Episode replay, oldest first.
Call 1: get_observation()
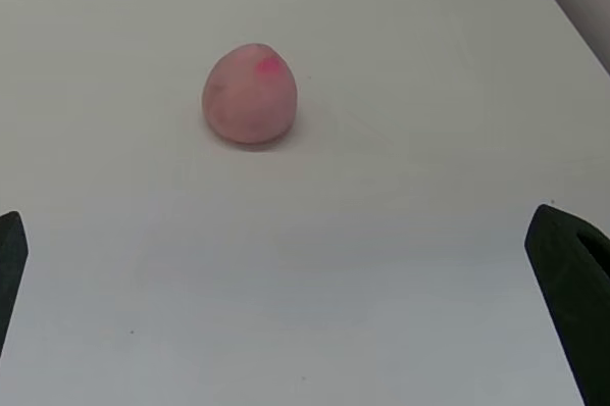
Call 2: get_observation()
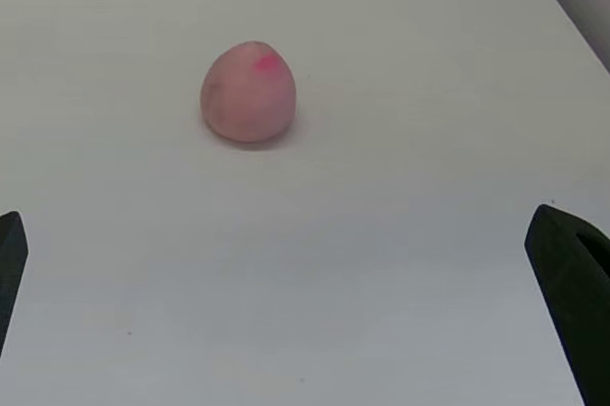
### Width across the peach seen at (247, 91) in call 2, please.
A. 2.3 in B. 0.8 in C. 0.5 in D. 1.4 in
A.

